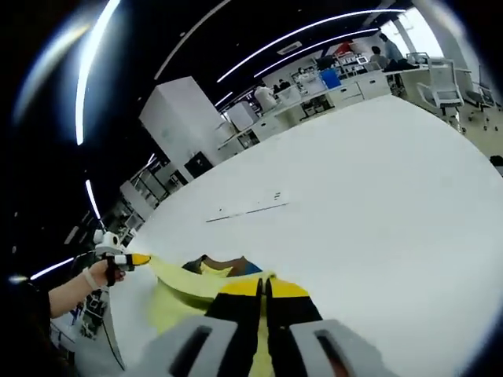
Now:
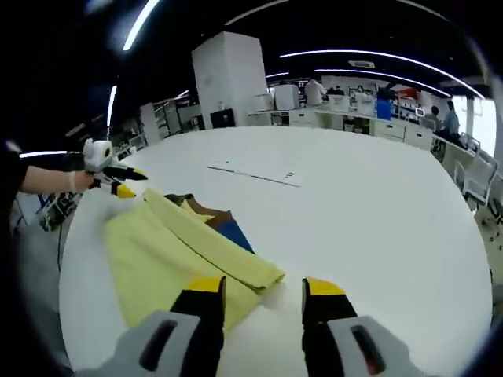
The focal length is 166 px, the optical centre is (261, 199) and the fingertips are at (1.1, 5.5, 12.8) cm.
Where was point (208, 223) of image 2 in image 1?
[230, 275]
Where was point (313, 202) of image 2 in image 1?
[309, 211]
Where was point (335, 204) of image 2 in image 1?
[328, 203]
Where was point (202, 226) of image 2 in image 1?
[226, 280]
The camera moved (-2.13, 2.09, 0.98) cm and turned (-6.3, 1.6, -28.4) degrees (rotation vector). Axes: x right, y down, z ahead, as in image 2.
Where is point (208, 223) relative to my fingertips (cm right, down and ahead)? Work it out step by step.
In image 1: (230, 275)
Lens distortion: small
Corrected for the turn = (230, 275) rotated by (6.3, -1.6, 28.4) degrees = (199, 231)
Disparity in x = 199 - 208 = -9 px, too small to triangulate
Estimated depth ≈ 23.4 cm
Right of the camera ≈ -7.7 cm
Down from the camera ≈ 3.5 cm
Offset = (right, down, depth) - fingertips = (-7.7, 3.5, 23.4) - (1.1, 5.5, 12.8) = (-8.8, -2.0, 10.6) cm
Would closing now pinch that exact spot? no
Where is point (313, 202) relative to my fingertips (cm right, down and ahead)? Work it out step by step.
In image 1: (309, 211)
Lens distortion: too large to triangulate
Estimated depth ≈ 25.8 cm
Right of the camera ≈ 8.5 cm
Down from the camera ≈ 0.4 cm
Offset = (right, down, depth) - fingertips = (8.5, 0.4, 25.8) - (1.1, 5.5, 12.8) = (7.4, -5.1, 13.0) cm
Would closing now pinch that exact spot? no
